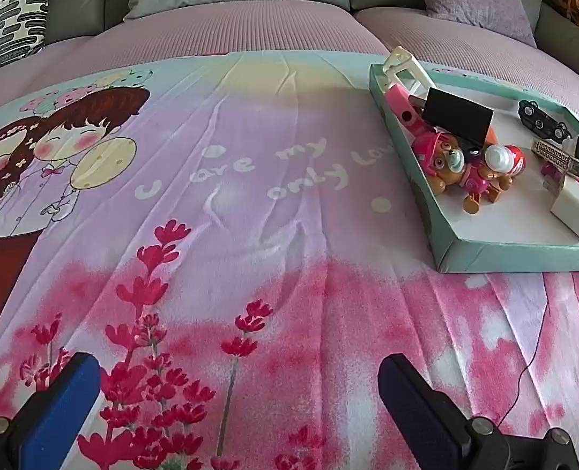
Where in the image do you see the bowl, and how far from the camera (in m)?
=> No bowl in this image.
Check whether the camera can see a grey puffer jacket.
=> No.
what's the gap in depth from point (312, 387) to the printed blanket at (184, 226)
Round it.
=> 0.06 m.
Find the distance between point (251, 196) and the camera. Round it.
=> 0.22 m.
